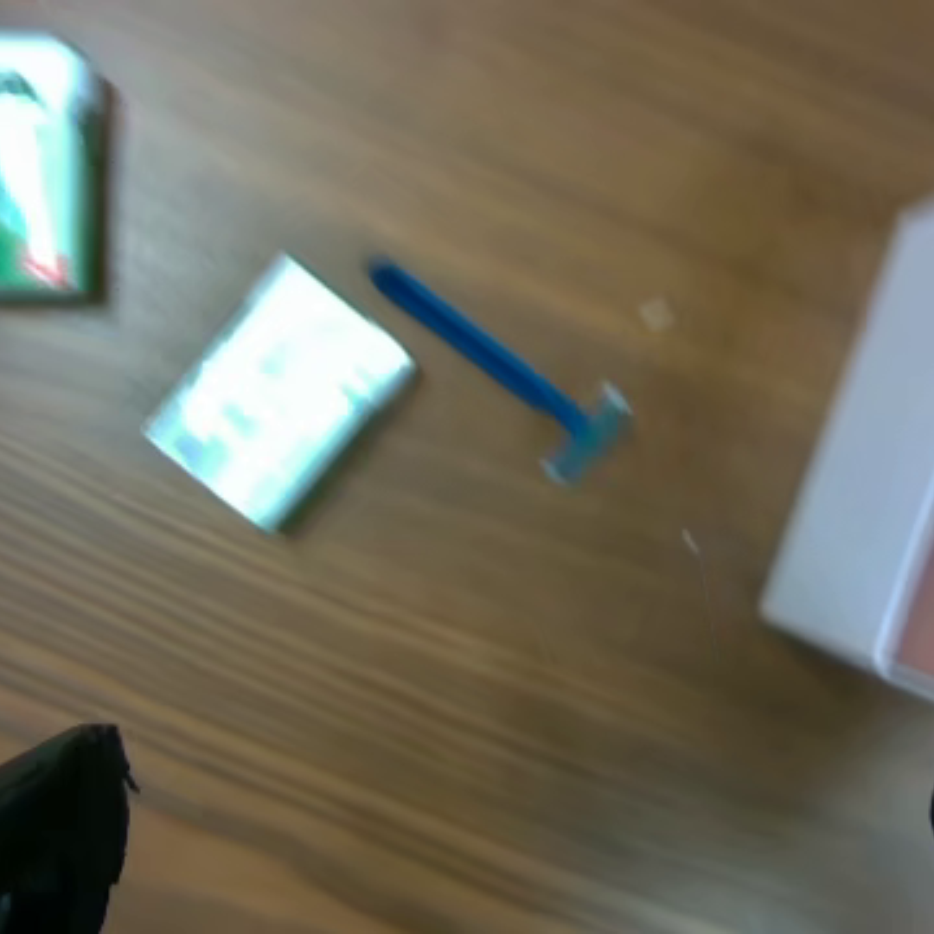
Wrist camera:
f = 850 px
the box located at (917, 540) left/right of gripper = right
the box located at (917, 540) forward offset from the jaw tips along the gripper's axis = 16.8 cm
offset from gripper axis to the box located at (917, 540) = 12.7 cm right / 7.1 cm down
